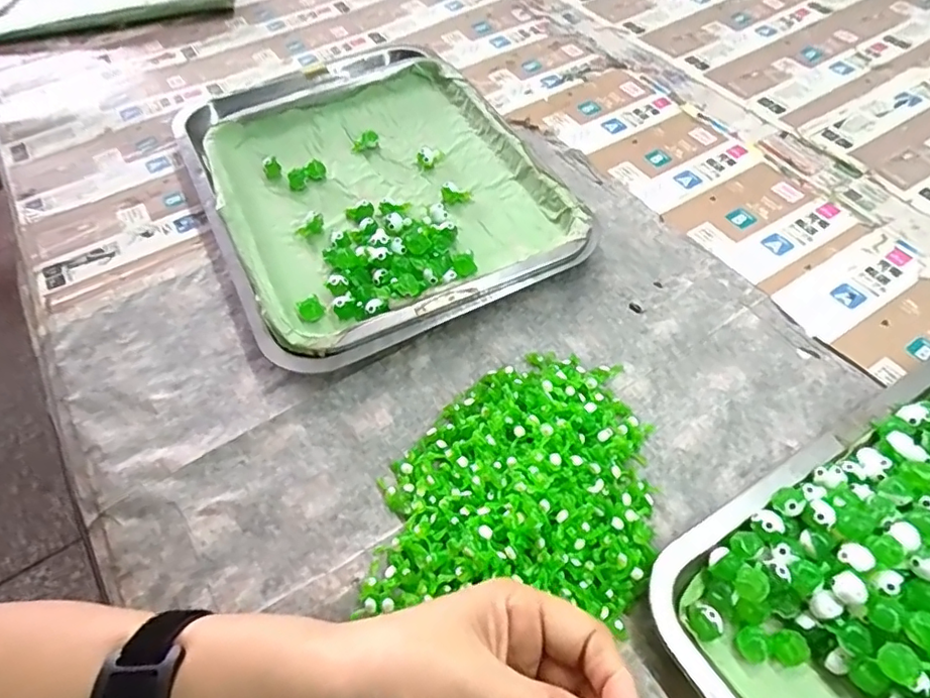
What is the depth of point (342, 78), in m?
0.475
